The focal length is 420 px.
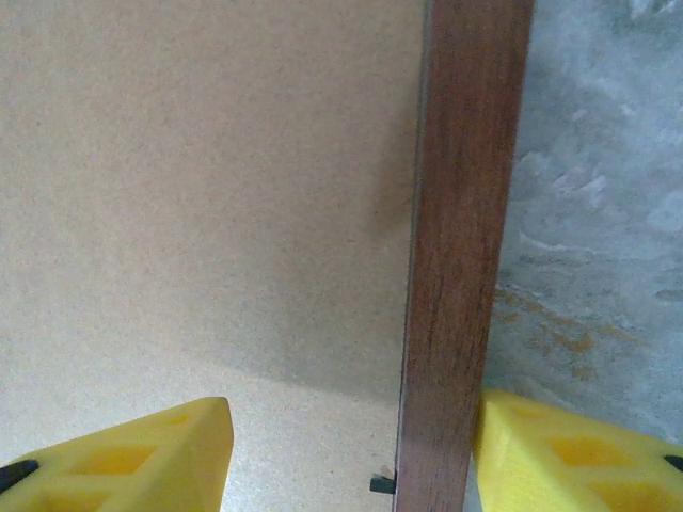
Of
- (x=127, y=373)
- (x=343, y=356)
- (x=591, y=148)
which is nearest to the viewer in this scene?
(x=591, y=148)

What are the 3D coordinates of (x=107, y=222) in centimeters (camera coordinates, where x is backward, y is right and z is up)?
(-11.3, -6.5, 0.9)

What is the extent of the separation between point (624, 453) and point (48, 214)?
145mm

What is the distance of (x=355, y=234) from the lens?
0.316ft

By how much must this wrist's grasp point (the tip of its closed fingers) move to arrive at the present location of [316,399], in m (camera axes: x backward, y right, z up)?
(-0.019, -0.008, -0.003)

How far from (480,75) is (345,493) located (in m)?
0.113

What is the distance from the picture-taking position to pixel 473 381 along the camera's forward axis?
8.3cm

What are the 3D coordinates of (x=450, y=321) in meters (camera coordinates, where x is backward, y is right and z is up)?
(-0.080, 0.021, -0.013)

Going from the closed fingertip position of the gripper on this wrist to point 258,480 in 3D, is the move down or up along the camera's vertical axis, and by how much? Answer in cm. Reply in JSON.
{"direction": "down", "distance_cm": 3.3}

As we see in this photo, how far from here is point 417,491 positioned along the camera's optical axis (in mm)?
93

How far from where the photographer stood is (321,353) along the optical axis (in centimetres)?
10.8

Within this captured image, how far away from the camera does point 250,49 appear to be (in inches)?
3.57

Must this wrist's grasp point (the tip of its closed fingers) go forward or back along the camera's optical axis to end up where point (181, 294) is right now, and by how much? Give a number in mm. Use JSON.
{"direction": "forward", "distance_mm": 21}

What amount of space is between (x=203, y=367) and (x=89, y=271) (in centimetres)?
4.3

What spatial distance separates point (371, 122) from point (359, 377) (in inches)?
2.45

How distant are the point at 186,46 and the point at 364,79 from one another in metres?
0.042

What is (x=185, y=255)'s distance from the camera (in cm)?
11.0

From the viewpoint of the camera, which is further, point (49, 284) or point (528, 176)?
point (49, 284)

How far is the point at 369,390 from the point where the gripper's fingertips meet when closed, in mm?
15

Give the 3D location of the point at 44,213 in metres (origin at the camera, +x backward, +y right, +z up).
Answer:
(-0.118, -0.085, 0.012)

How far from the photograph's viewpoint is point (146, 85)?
99 mm

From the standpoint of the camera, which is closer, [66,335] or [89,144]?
[89,144]

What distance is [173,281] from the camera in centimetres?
11.3

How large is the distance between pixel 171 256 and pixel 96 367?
5.1cm

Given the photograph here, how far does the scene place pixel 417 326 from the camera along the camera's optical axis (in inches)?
3.18

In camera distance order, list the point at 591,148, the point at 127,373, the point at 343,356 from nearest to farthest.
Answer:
the point at 591,148
the point at 343,356
the point at 127,373
